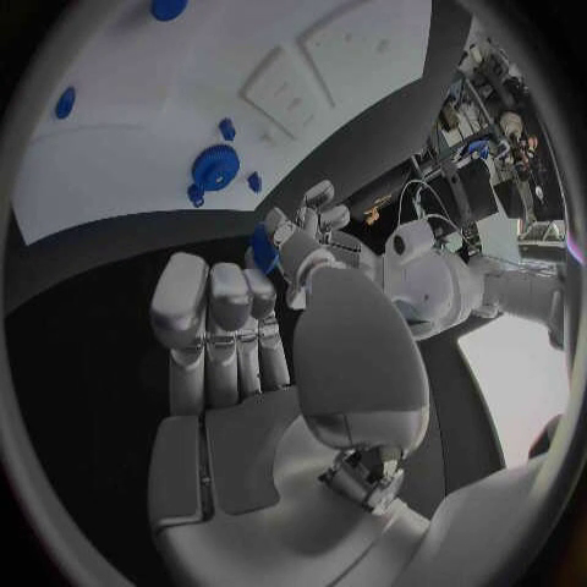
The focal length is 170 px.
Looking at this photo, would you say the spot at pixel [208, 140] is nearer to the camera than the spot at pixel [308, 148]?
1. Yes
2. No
1
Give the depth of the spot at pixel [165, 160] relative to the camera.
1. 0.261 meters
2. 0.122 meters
2
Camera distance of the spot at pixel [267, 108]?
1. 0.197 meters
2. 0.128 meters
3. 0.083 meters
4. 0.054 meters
2
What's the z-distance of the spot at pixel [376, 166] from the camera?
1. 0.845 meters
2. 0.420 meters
2
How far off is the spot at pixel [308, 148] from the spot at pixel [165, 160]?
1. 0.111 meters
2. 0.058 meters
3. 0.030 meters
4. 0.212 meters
4
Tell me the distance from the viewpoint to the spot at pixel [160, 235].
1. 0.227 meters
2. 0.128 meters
1
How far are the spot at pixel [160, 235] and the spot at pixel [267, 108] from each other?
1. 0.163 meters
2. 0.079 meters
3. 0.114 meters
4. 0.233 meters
4
